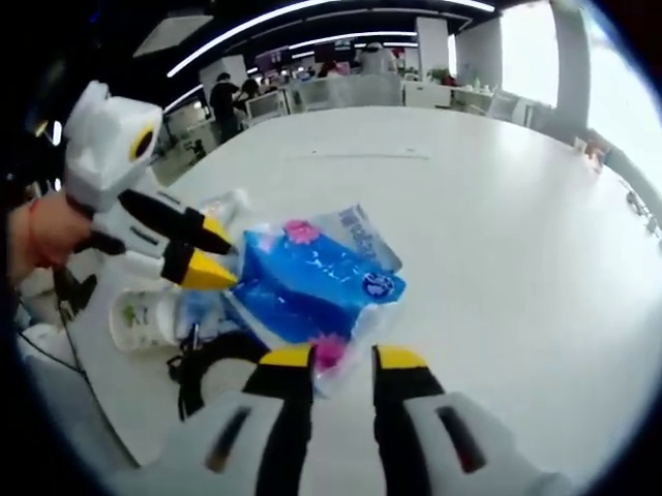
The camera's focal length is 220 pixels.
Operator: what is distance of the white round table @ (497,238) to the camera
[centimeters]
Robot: About 20.2 cm
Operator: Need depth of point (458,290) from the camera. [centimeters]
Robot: About 16.9 cm
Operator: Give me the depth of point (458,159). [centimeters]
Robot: About 34.1 cm
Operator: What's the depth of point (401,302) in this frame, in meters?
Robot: About 0.171 m
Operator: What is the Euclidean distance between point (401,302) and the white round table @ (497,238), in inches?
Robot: About 5.7 in
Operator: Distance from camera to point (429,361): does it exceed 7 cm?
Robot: Yes
